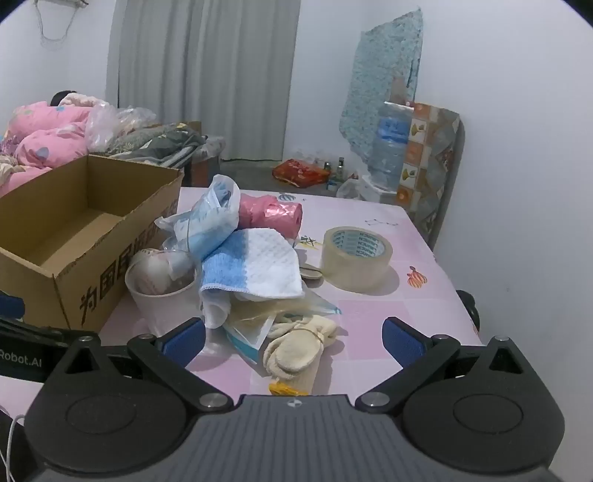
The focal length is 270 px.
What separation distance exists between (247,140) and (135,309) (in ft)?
9.41

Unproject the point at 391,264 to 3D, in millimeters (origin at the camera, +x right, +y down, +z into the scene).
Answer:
(157, 17, 429)

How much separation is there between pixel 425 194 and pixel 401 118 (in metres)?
0.35

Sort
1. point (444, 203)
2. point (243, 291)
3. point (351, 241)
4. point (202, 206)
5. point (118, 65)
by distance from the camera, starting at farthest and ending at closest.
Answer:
point (118, 65), point (444, 203), point (351, 241), point (202, 206), point (243, 291)

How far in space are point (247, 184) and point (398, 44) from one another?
1.58 metres

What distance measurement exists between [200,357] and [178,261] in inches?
4.13

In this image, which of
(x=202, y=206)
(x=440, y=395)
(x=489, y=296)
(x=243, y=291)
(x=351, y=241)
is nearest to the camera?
(x=440, y=395)

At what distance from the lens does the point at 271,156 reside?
9.679 ft

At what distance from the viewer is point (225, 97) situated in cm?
255.1

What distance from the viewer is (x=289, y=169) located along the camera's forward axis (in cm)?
226.5

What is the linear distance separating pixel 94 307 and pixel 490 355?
12.51 inches

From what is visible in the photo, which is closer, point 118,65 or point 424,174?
point 424,174

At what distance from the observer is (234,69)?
2.39 metres

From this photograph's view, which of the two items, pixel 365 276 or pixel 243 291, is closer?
pixel 243 291

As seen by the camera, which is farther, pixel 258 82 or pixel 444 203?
pixel 258 82

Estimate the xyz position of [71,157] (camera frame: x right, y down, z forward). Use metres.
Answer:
(-0.646, -0.280, 0.568)

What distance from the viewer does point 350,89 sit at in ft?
7.44

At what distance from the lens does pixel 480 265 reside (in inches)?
32.63

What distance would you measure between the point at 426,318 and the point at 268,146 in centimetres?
289.8

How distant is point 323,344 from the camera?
269mm

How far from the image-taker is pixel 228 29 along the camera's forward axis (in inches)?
84.43

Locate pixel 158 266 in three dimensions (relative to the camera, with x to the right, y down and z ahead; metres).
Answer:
(-0.146, 0.013, 0.270)

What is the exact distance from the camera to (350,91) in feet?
7.42
